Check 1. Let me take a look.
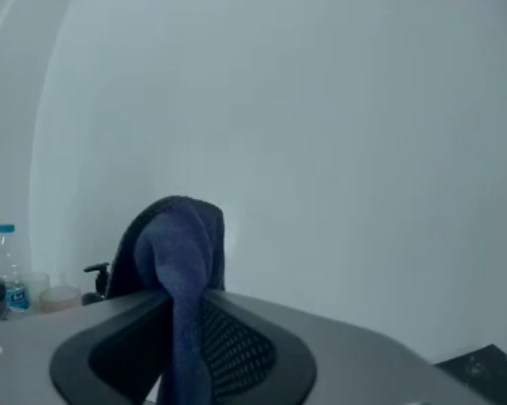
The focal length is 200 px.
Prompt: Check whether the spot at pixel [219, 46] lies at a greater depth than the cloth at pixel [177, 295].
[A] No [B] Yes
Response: B

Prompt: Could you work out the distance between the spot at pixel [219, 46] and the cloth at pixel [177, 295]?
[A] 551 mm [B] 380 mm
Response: B

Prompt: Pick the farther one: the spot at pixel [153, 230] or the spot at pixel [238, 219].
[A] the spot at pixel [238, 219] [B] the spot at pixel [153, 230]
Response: A

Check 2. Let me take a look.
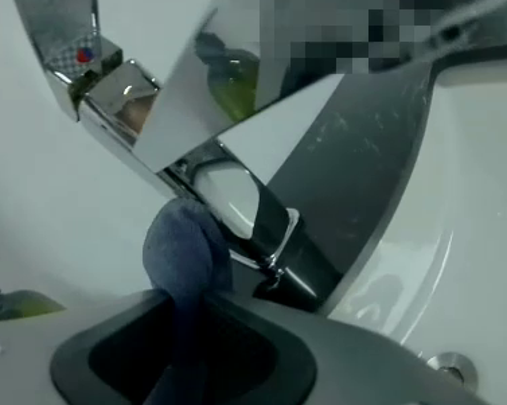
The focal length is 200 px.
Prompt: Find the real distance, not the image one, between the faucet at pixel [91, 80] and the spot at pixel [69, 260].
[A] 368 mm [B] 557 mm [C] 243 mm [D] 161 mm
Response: D

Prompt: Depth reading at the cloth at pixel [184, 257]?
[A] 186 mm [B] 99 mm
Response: B

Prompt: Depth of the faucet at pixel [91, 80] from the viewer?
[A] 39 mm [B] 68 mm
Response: B

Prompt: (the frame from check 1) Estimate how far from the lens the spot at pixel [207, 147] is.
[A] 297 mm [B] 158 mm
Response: A

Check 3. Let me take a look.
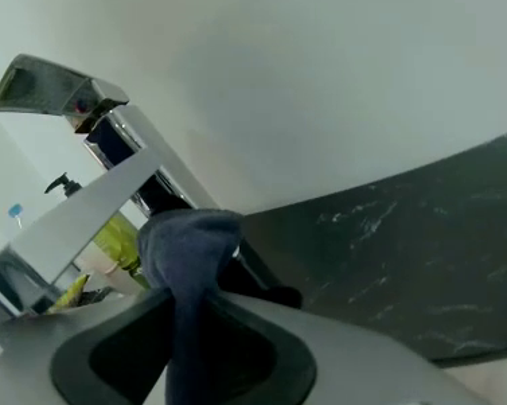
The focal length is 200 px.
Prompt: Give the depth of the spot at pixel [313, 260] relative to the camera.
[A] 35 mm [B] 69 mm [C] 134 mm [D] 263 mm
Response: C

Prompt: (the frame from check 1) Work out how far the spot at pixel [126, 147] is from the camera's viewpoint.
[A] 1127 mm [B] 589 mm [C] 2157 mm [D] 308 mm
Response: D

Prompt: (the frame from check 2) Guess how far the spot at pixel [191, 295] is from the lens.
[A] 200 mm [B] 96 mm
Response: B

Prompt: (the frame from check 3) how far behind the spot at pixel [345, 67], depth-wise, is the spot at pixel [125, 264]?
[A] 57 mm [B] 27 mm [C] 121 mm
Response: C

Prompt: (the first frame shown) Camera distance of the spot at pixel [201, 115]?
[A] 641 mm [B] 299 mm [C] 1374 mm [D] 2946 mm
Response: B

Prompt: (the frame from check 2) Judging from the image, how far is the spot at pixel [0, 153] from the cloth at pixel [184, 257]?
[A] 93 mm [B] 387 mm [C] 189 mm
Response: C

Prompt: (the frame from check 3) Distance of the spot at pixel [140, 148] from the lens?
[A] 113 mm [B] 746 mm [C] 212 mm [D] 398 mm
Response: A

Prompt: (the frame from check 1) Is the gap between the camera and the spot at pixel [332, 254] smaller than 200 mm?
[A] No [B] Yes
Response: A

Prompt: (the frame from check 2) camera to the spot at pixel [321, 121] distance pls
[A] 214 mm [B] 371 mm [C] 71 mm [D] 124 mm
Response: A

